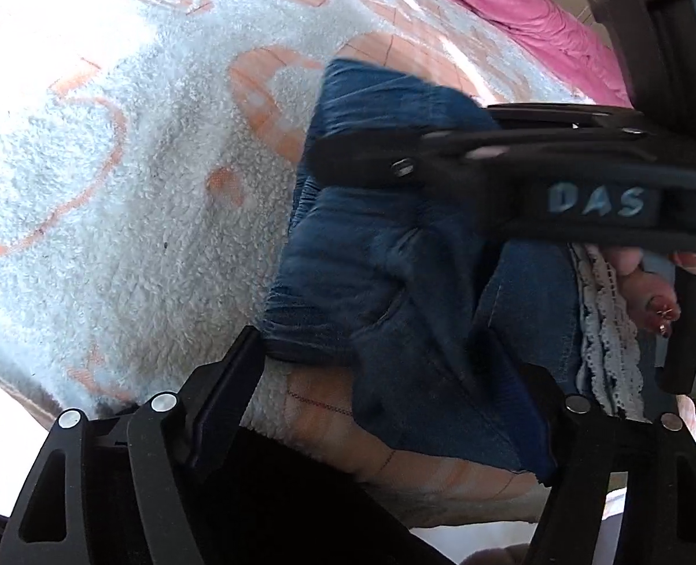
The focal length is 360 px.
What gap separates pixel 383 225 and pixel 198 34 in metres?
0.17

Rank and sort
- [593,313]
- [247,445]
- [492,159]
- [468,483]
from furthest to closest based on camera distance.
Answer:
[593,313]
[468,483]
[247,445]
[492,159]

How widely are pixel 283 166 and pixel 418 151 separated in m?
0.08

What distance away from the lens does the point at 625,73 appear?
0.09m

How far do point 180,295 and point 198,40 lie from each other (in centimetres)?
15.5

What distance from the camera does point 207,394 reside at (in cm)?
8.0

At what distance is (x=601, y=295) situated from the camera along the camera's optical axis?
18.0cm

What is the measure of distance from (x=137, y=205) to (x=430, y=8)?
1.742ft

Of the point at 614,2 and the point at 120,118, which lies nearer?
the point at 614,2

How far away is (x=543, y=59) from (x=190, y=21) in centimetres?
82.1

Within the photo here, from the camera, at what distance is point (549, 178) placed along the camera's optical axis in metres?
0.06

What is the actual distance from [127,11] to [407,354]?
259 mm

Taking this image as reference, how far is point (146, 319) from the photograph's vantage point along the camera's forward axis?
0.11 metres

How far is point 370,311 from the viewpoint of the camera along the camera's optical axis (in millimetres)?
106

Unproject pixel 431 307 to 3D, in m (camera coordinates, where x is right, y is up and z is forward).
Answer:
(0.024, -0.007, 0.102)

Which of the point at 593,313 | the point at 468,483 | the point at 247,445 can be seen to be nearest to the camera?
the point at 247,445

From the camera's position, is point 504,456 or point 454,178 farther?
point 504,456

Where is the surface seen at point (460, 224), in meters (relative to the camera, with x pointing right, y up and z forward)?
(0.035, 0.018, 0.105)

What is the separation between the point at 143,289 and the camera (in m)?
0.11

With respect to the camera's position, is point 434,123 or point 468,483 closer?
point 434,123

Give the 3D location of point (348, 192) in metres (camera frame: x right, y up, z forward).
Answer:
(0.000, 0.028, 0.108)

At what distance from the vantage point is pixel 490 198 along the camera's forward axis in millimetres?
66

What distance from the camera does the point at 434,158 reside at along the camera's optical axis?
8.4 cm
